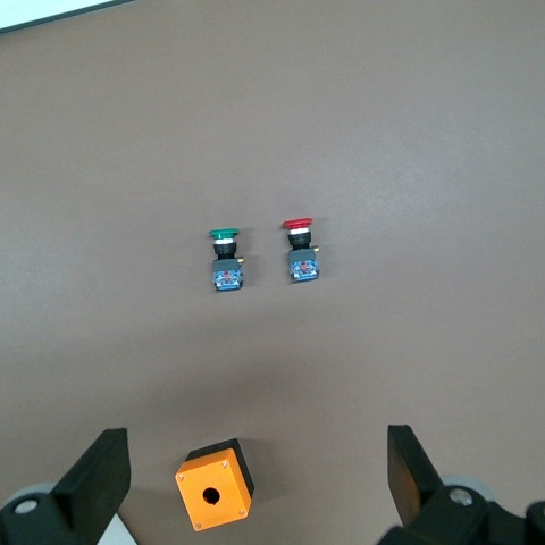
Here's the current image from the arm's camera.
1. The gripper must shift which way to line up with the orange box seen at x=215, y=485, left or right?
Left.
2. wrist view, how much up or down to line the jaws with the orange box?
24.5 cm down.
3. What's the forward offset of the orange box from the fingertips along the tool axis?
Approximately 35.4 cm.
